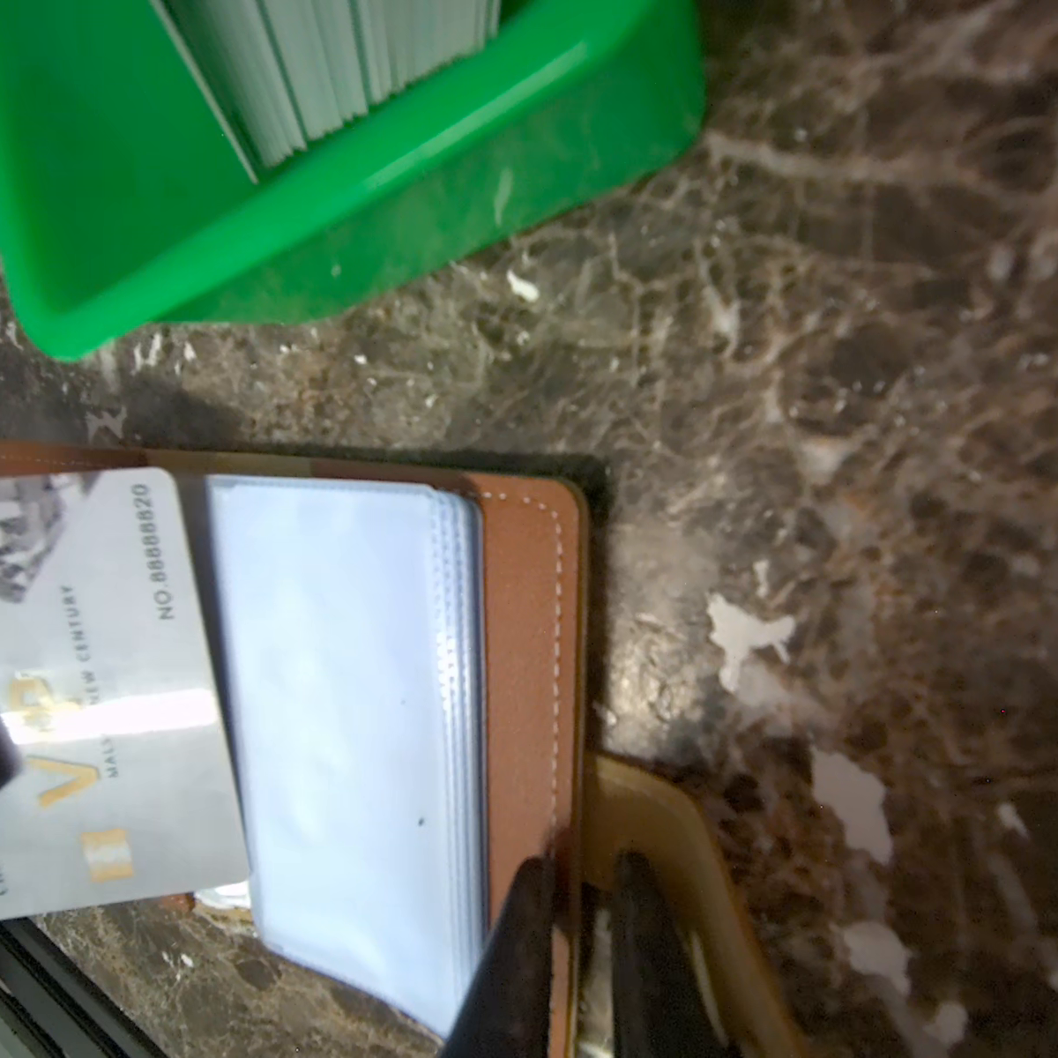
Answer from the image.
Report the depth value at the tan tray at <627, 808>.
The tan tray at <627, 808> appears at a camera distance of 0.092 meters.
